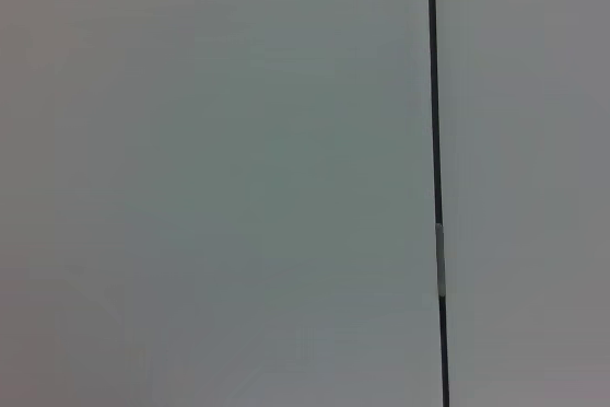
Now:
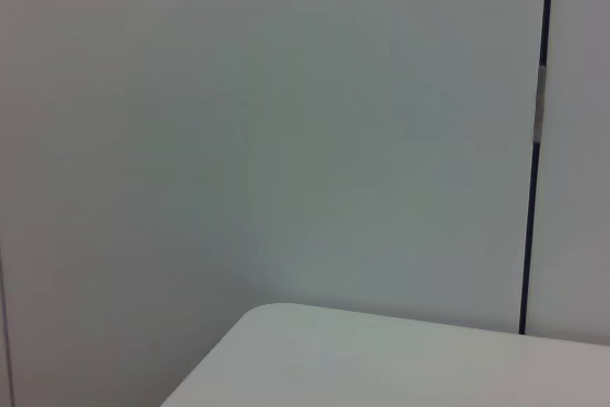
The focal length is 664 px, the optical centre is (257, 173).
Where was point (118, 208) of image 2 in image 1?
[40, 376]
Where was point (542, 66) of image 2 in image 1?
[439, 223]
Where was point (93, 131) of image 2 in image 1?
[14, 297]
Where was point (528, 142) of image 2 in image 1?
[434, 300]
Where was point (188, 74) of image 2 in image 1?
[110, 238]
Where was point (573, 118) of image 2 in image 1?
[474, 273]
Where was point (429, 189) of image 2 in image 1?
[348, 345]
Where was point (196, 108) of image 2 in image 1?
[118, 271]
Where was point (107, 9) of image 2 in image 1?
[30, 177]
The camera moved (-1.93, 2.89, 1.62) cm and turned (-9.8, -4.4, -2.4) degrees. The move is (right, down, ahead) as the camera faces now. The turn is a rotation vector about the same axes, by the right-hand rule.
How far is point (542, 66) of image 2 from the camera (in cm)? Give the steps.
Match in image 1: (439, 223)
Lens distortion: small
Corrected for the turn = (439, 223) rotated by (9.8, 4.4, 2.4) degrees = (495, 118)
Parallax in y = 118 - 66 = 52 px
Pixels from centre = 118 - 173 = -55 px
Depth = (focal length * move down - pixels from centre * move ahead) / parallax = (664 * 2.89 - (-55) * 1.62) / 52 = (1918.96 - (-89.1)) / 52 = 2008.06 / 52 = 38.6 cm
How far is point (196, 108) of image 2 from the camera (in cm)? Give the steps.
Match in image 1: (118, 271)
Lens distortion: small
Corrected for the turn = (118, 271) rotated by (9.8, 4.4, 2.4) degrees = (170, 151)
Parallax in y = 151 - 108 = 43 px
Pixels from centre = 151 - 173 = -22 px
Depth = (focal length * move down - pixels from centre * move ahead) / parallax = (664 * 2.89 - (-22) * 1.62) / 43 = (1918.96 - (-35.64)) / 43 = 1954.6 / 43 = 45.5 cm
